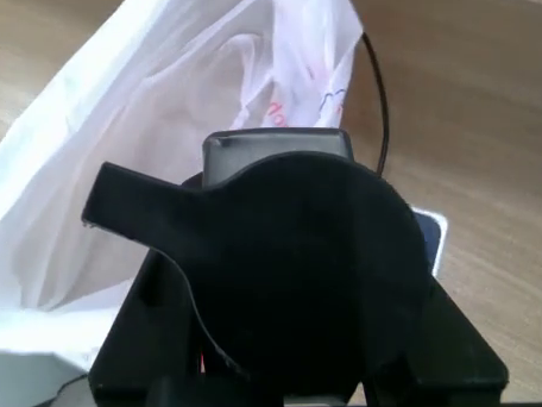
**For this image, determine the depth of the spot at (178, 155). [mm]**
approximately 349 millimeters

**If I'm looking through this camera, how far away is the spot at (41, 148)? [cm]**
approximately 22.1 centimeters

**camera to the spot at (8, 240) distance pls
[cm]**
approximately 22.1 centimeters

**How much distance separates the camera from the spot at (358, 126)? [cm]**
approximately 36.6 centimeters

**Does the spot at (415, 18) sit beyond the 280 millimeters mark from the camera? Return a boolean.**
true

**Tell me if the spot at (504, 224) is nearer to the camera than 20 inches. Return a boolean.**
true

